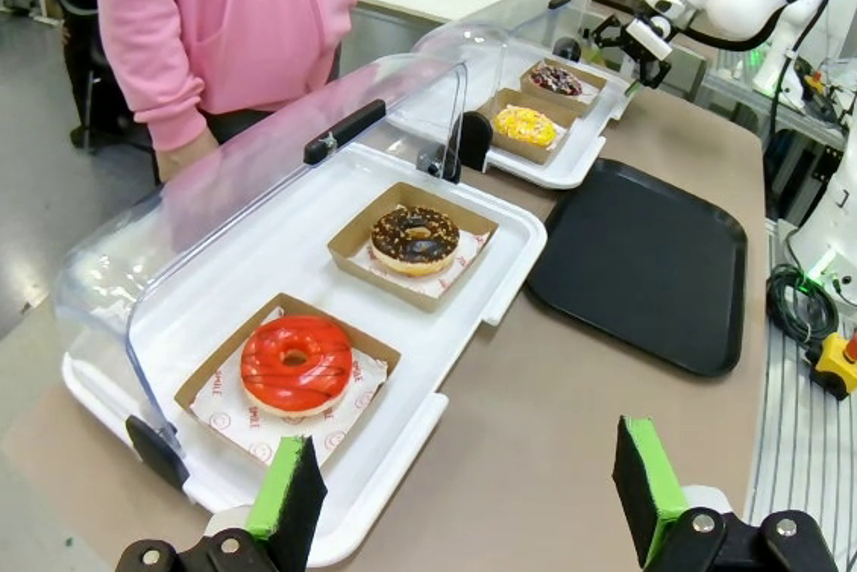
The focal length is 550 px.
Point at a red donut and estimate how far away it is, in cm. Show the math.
Location: (296, 358)
Edges: (241, 366), (351, 366)
Apparent span = 351 - 241 = 110 px
Actual span ≈ 8.9 cm
Distance = focal length × actual span / apparent span = 550 × 8.9 / 110 = 44.5 cm
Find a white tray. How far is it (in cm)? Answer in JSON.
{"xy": [287, 235], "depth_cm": 57.6}
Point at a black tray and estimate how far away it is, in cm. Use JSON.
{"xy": [643, 260], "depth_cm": 63.4}
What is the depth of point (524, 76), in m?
0.852
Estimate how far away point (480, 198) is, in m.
0.632
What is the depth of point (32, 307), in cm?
147.7
